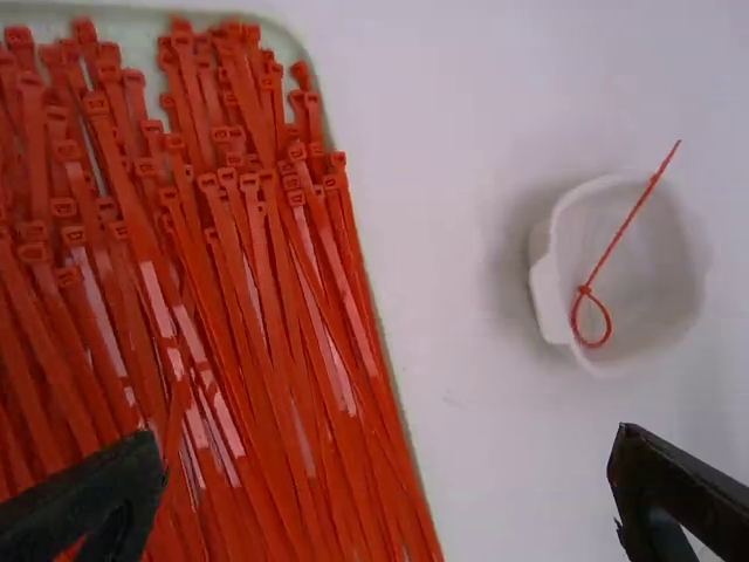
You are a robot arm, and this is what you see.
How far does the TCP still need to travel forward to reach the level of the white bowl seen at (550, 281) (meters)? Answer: The white bowl seen at (550, 281) is 0.203 meters ahead.
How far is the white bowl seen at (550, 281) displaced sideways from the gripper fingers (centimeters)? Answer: 11.0 centimeters to the right.
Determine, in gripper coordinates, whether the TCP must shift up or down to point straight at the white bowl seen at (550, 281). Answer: In the gripper frame, the vertical direction toward the white bowl seen at (550, 281) is down.
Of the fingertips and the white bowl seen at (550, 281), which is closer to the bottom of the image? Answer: The fingertips are closer to the bottom edge than the white bowl seen at (550, 281).
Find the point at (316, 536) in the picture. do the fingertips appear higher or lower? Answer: In the picture, the fingertips appear higher than the point at (316, 536).
